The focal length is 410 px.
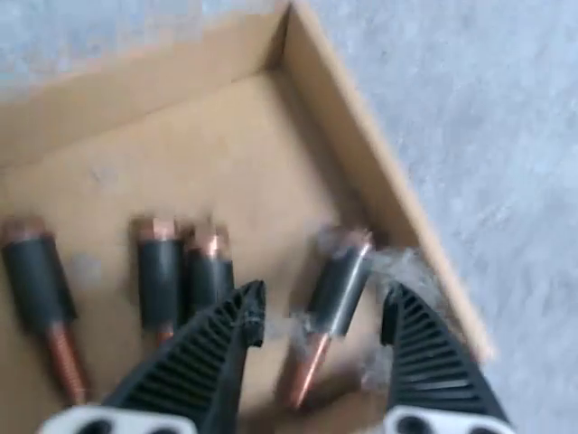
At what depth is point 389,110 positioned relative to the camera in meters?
0.207

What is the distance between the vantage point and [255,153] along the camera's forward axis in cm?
19.5

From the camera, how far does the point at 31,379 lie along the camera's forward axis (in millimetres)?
166

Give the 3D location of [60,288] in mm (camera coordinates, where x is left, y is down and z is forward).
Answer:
(93, 28, 159)

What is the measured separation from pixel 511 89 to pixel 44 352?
25.6 cm

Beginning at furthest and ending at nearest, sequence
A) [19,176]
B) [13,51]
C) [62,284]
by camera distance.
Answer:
[13,51] → [19,176] → [62,284]

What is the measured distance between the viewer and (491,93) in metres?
0.217

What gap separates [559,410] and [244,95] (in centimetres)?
20.6

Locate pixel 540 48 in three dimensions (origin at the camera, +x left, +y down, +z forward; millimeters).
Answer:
(-135, -95, 229)

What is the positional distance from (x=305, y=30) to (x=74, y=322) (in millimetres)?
153

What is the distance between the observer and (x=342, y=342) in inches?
6.95

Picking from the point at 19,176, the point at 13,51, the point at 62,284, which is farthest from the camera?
the point at 13,51

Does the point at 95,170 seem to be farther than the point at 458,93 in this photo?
No

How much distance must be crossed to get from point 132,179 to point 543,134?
0.207m

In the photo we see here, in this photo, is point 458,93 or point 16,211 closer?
point 16,211

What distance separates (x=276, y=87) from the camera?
0.205 m

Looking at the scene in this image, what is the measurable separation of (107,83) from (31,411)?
136 mm

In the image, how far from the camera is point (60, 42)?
8.13 inches

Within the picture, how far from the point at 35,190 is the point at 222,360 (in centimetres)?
14.0

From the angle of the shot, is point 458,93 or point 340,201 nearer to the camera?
point 340,201

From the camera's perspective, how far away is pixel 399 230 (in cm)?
16.4

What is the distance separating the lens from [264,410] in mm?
168

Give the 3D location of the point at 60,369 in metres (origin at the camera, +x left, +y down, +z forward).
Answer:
(0.091, 0.058, 0.154)
